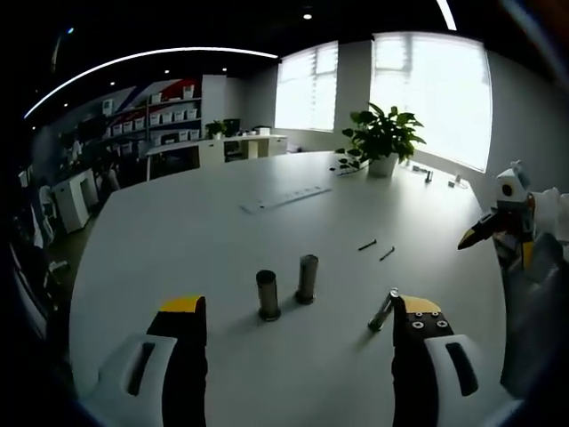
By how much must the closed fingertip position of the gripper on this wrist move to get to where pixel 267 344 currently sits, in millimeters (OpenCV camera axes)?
(-35, 74, 46)

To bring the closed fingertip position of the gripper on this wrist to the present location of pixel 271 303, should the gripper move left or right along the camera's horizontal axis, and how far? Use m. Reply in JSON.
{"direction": "left", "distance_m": 0.030}

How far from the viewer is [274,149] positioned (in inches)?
122.12

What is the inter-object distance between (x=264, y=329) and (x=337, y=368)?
90 millimetres

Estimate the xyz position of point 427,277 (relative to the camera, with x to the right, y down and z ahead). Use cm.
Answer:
(21.8, 10.2, 24.8)

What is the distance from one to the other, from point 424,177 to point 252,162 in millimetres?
1054

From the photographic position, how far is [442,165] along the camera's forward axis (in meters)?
1.75

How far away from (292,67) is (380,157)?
3748 mm

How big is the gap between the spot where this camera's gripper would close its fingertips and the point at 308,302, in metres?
0.11

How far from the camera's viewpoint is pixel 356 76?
2156mm

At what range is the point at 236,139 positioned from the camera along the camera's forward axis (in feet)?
9.50

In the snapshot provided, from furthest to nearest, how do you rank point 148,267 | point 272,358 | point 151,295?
point 148,267, point 151,295, point 272,358

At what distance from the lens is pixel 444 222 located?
436 millimetres

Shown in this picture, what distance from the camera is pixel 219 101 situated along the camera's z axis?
4189 millimetres

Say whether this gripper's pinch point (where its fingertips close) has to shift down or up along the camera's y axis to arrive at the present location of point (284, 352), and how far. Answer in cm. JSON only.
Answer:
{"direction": "down", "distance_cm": 7.9}

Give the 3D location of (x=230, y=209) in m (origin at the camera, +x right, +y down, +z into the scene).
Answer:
(-0.160, -0.019, 0.434)

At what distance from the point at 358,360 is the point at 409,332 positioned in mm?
121

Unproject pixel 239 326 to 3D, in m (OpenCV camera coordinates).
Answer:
(-0.064, 0.122, 0.177)

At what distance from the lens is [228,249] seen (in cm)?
30.0

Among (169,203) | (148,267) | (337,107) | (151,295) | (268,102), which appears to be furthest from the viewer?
(268,102)

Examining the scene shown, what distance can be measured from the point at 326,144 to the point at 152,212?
3051 millimetres

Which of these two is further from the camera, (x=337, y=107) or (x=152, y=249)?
(x=337, y=107)

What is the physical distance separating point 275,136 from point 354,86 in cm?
159.1

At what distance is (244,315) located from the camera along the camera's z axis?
19.3cm

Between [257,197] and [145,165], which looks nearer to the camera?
[257,197]

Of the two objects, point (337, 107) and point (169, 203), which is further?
point (337, 107)

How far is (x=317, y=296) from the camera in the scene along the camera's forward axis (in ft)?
0.74
